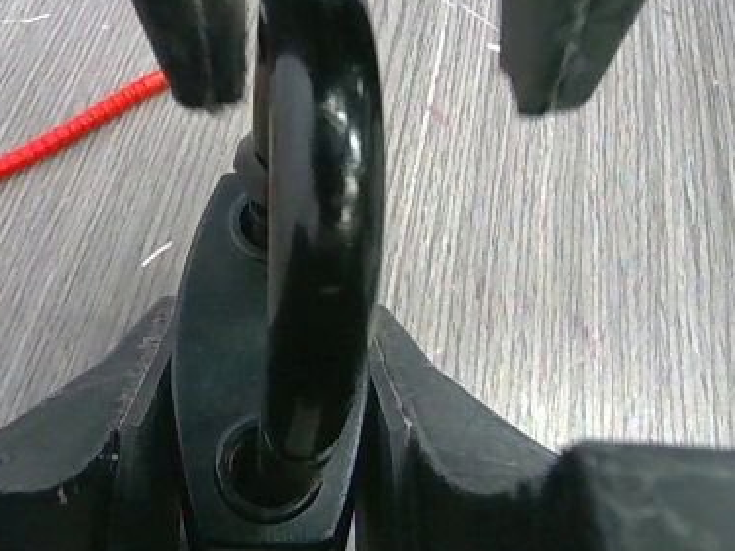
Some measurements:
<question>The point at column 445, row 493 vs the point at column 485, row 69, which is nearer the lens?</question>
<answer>point at column 445, row 493</answer>
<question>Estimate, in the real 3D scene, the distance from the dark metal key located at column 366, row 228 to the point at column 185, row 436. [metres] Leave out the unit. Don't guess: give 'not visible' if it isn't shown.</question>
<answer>not visible</answer>
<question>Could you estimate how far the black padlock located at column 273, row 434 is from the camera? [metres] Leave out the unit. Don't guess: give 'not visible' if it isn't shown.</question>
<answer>0.081</answer>
